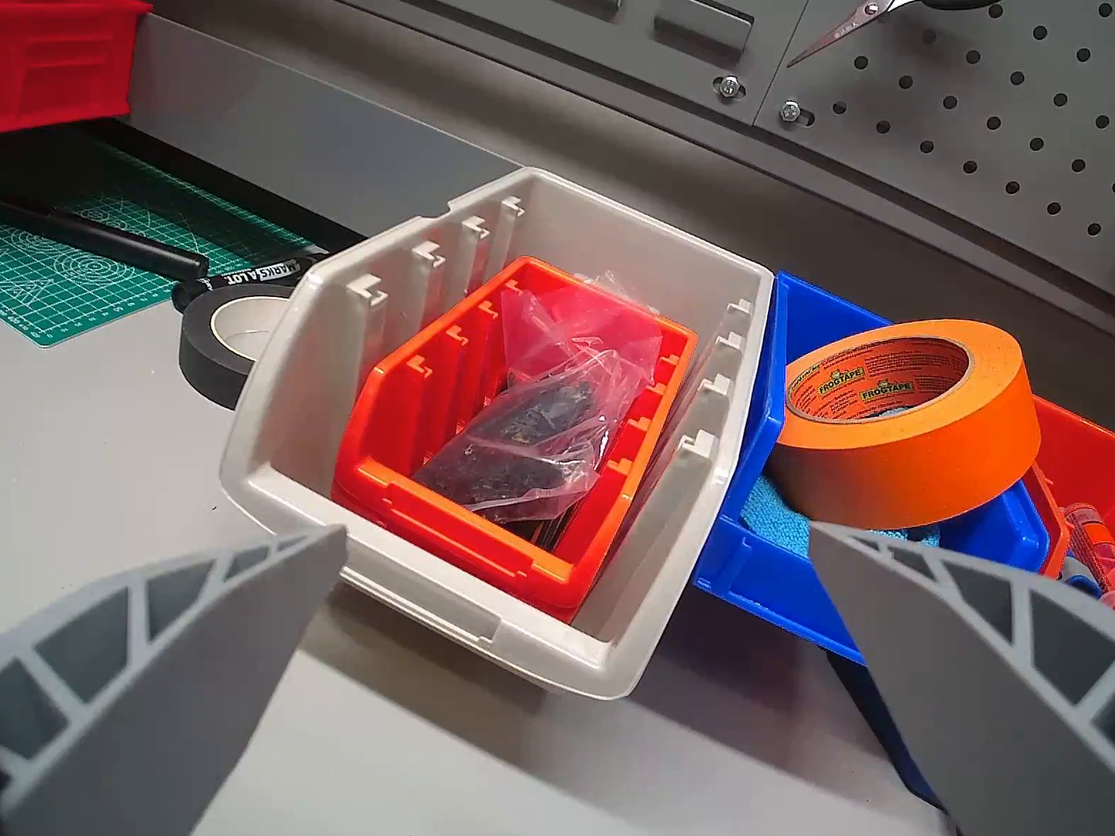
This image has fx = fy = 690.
How far back from the lens is the smaller orange bin near x=430, y=437? Roughly is fine. Answer in a sentence. Answer: The camera sees the smaller orange bin near x=430, y=437 at a depth of 285 millimeters.
Looking at this photo, what's the depth of the beige bin near x=470, y=593? Roughly is fine. Answer in a sentence. Answer: Relative to the camera, the beige bin near x=470, y=593 sits at a depth of 212 millimeters.
What's the depth to the orange tape roll? Roughly is fine. Answer in a sentence. Answer: The camera sees the orange tape roll at a depth of 237 millimeters.
Looking at the picture, what's the actual width of the beige bin near x=470, y=593? Roughly is fine. Answer in a sentence. Answer: To fit around the beige bin near x=470, y=593, the fingers should spread 149 millimeters.
Tell me the distance from the viewpoint to the plastic bag. Roughly is fine. Answer in a sentence. Answer: The camera is separated from the plastic bag by 305 millimeters.
